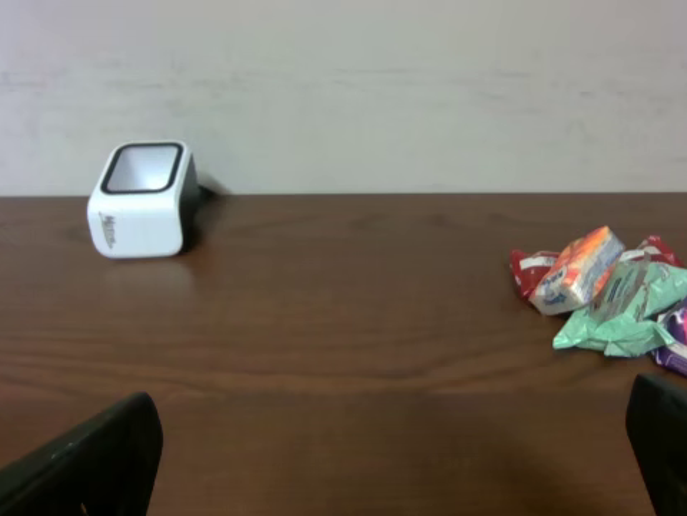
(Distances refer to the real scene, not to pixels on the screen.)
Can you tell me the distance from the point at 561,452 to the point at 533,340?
0.334ft

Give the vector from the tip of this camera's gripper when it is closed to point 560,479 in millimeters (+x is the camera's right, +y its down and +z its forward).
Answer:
(116, 92, 159)

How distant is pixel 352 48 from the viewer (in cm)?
52.4

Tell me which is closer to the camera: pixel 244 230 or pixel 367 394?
pixel 367 394

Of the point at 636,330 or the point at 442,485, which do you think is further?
the point at 636,330

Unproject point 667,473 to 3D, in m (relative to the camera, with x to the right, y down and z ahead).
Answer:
(0.059, 0.039, 0.079)

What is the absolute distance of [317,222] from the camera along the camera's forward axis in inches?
21.38

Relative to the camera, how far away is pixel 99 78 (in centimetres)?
56.0

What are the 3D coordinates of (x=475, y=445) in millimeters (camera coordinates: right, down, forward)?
(81, 114, 278)

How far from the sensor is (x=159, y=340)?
0.380 meters

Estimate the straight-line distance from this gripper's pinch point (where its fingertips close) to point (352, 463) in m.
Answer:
0.198

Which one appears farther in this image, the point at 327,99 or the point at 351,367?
the point at 327,99

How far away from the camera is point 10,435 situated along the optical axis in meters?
0.309

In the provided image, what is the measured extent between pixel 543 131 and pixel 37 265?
580 millimetres

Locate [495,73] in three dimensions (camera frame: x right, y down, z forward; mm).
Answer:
(178, -215, 526)

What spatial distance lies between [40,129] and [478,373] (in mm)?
589

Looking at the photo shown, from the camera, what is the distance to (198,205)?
598 mm

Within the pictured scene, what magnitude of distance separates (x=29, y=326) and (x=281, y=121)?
0.333m

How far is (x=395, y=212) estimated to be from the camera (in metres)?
0.558

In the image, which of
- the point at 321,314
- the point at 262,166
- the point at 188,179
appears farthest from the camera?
the point at 262,166

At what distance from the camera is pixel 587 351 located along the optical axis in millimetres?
340

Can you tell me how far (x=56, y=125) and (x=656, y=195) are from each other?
76.5 cm

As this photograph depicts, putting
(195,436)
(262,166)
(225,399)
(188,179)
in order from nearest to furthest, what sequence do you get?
1. (195,436)
2. (225,399)
3. (188,179)
4. (262,166)

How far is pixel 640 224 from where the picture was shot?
1.680 feet

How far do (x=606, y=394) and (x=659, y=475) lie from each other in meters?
0.260

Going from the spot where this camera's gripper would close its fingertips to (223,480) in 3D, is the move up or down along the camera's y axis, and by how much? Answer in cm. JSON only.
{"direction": "down", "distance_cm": 9.3}

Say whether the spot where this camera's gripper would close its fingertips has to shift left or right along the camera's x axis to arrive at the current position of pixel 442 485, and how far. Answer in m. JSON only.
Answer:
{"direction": "right", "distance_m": 0.048}
